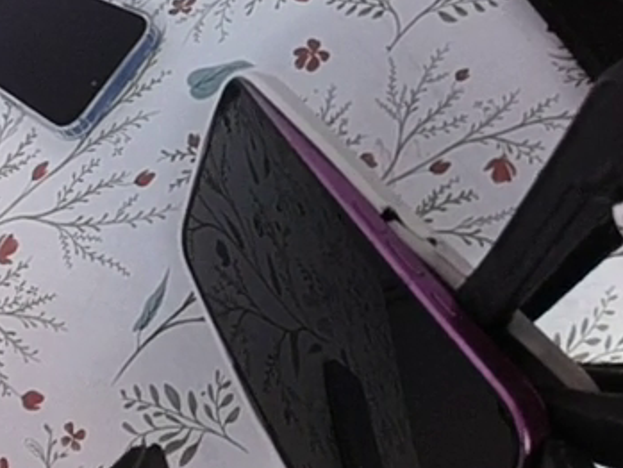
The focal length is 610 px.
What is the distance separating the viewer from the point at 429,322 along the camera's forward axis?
0.110m

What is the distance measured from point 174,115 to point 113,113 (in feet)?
0.113

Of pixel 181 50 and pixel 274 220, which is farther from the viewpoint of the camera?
pixel 181 50

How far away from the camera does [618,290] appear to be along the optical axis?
0.205 m

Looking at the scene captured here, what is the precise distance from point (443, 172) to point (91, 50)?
0.596 feet

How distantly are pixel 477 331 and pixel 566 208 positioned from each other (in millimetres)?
29

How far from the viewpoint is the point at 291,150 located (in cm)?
15.3

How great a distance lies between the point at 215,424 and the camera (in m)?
0.223

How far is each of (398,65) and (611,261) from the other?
12.2 cm

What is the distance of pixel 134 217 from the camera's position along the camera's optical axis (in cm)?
25.9

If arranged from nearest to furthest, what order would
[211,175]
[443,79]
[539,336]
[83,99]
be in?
[539,336]
[211,175]
[443,79]
[83,99]

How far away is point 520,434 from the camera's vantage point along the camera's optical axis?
0.091 meters

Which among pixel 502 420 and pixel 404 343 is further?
pixel 404 343

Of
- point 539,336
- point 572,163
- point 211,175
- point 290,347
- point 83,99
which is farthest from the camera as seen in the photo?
point 83,99

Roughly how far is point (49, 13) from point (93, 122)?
83 mm

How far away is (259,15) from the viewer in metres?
0.281

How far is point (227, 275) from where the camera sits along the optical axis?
0.597ft

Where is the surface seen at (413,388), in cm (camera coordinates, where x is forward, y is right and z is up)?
(11.4, 1.9, -3.0)

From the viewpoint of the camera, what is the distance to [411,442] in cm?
11.4

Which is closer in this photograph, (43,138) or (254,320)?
(254,320)

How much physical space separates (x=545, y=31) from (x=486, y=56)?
0.101ft

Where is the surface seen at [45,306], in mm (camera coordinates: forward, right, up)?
(255, -119, -34)

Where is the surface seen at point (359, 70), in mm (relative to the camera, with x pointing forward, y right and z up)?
(258, 21, 71)
